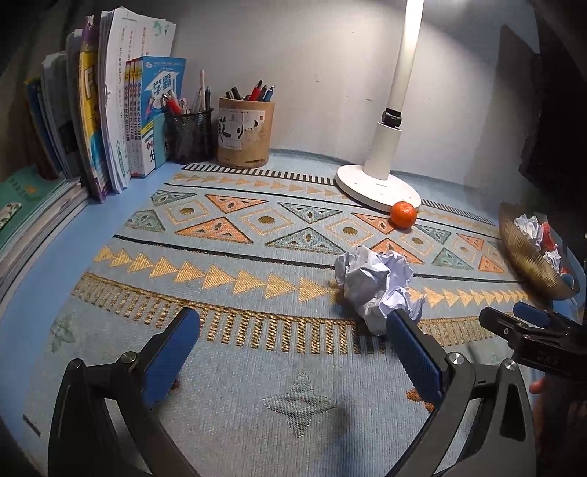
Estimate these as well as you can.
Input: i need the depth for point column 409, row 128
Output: 37.8 cm
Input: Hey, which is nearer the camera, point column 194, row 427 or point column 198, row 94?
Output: Point column 194, row 427
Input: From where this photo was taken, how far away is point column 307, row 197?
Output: 31.5 cm
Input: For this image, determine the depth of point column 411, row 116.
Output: 36.0 cm
